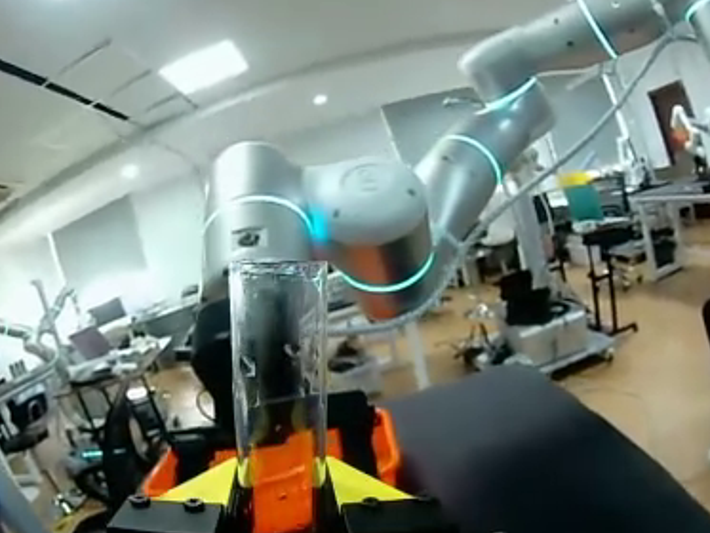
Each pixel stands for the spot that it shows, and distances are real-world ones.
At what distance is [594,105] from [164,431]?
21.707 feet

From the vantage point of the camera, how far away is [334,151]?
5.167 m

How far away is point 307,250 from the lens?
1.072 ft

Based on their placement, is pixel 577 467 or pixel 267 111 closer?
pixel 577 467

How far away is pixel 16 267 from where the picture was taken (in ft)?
14.002

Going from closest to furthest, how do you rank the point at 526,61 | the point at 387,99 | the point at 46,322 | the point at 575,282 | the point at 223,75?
the point at 526,61
the point at 46,322
the point at 223,75
the point at 575,282
the point at 387,99

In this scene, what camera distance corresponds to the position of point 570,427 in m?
0.437

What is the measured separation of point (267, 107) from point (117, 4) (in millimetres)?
2409

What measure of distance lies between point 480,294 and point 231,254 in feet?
14.102

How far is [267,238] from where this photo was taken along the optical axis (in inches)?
11.73

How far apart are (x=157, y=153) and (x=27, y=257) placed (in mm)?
2937

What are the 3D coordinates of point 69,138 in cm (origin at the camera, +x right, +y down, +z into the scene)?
(-238.6, -121.1, 274.4)

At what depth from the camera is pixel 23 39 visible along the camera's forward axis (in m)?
1.357

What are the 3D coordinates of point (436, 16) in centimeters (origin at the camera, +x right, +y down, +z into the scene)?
(82.0, -221.4, 305.1)

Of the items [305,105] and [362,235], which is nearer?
[362,235]

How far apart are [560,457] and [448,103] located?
2203 mm

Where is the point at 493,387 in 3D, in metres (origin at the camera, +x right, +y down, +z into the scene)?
(0.234, 0.189, 0.616)

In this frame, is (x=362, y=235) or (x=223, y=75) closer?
(x=362, y=235)

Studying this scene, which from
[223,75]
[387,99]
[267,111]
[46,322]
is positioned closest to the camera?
[46,322]

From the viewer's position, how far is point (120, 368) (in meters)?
1.598

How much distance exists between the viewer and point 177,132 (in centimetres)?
361.0

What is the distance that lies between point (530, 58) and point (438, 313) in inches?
145.73

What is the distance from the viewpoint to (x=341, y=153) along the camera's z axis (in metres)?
5.178
